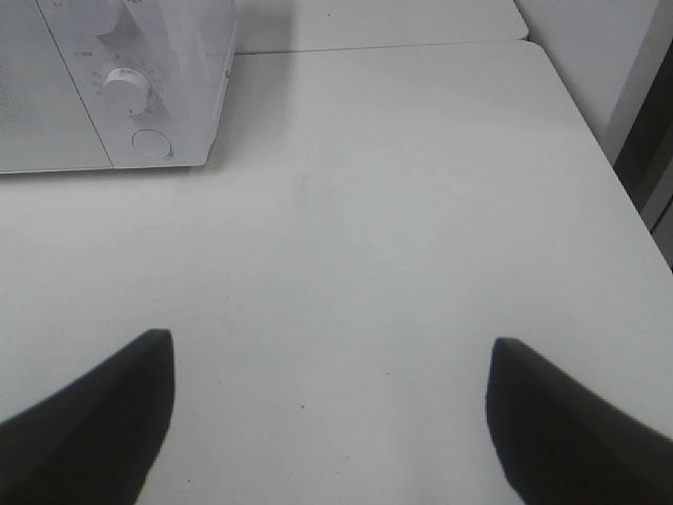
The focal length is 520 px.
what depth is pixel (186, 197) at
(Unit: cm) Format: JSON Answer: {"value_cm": 51.7}
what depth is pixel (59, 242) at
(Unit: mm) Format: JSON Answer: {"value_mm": 484}
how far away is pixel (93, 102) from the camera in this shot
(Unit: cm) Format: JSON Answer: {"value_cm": 46.9}
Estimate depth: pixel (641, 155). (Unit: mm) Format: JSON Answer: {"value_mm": 571}
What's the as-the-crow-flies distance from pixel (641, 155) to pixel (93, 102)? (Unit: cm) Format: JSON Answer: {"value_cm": 55.4}
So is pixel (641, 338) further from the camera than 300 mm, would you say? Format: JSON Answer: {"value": true}
